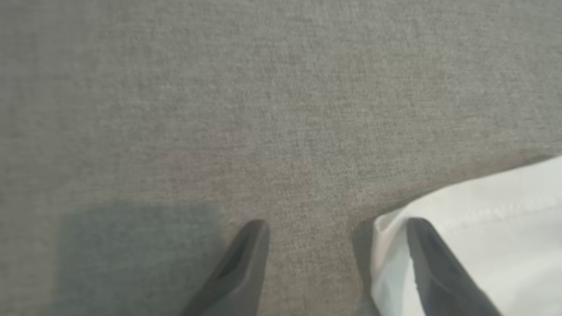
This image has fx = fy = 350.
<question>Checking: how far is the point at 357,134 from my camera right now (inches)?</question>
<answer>4.6</answer>
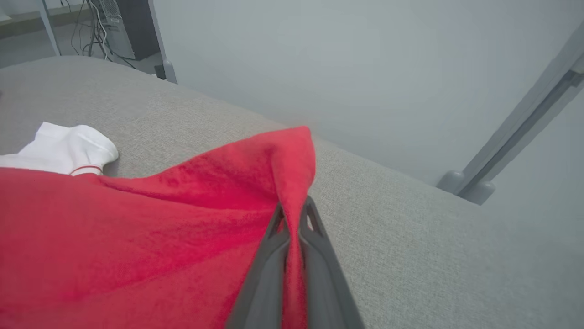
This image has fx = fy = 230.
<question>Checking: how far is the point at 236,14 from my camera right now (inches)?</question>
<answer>22.4</answer>
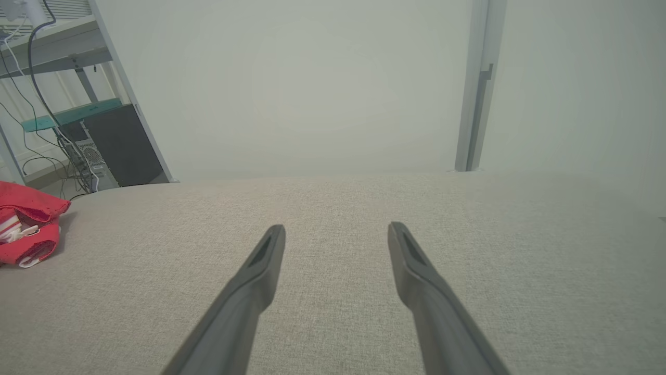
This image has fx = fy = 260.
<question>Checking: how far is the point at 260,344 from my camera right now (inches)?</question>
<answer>7.9</answer>
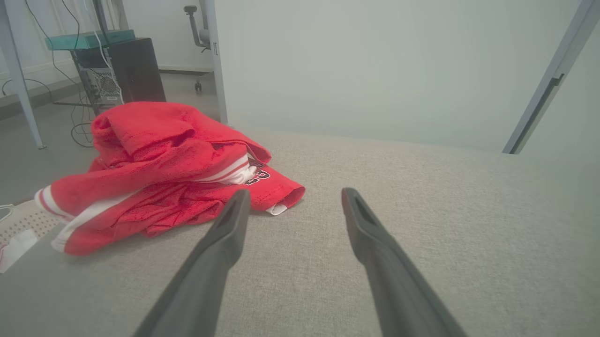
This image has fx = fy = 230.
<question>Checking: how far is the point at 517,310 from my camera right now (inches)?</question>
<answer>7.7</answer>
